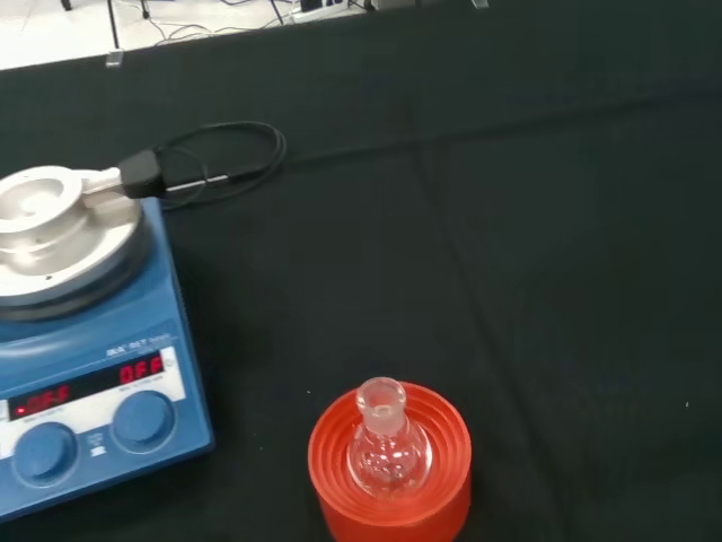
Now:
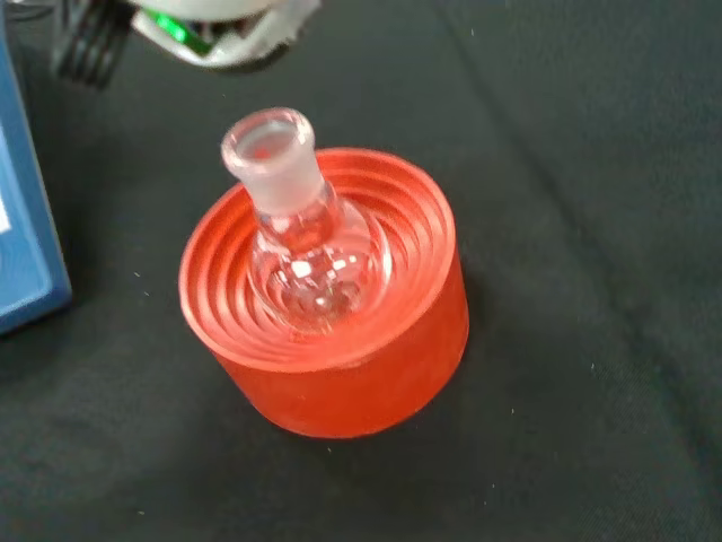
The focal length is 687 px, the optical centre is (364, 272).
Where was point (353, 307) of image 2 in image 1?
[407, 487]
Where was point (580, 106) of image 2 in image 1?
[546, 359]
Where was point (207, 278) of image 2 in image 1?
[322, 452]
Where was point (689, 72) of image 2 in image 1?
[615, 347]
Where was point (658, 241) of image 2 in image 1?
[585, 461]
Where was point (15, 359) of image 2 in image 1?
[173, 484]
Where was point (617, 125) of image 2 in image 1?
[568, 377]
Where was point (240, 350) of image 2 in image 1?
[344, 507]
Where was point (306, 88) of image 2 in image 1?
[369, 311]
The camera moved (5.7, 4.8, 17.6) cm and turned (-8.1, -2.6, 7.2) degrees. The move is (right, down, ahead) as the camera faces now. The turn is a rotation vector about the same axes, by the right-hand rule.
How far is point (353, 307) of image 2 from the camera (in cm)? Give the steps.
Same point in image 1: (407, 487)
Lens distortion: small
With the camera's turn undone = (407, 487) rotated by (8.1, 2.6, -7.2) degrees = (456, 376)
Disparity in x = 456 - 353 = 103 px
Pixels from centre = 456 - 364 = 92 px
Depth = (focal length * move right - pixels from centre * move ahead) / disparity = (687 * 5.7 - 92 * 17.6) / 103 = (3915.9 - 1619.2) / 103 = 2296.7 / 103 = 22.3 cm
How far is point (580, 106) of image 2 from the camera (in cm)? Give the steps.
Same point in image 1: (546, 359)
Lens distortion: small
With the camera's turn undone = (546, 359) rotated by (8.1, 2.6, -7.2) degrees = (582, 237)
Disparity in y = 237 - 106 = 131 px
Pixels from centre = 237 - 272 = -35 px
Depth = (focal length * move down - pixels from centre * move ahead) / disparity = (687 * 4.8 - (-35) * 17.6) / 131 = (3297.6 - (-616)) / 131 = 3913.6 / 131 = 29.9 cm
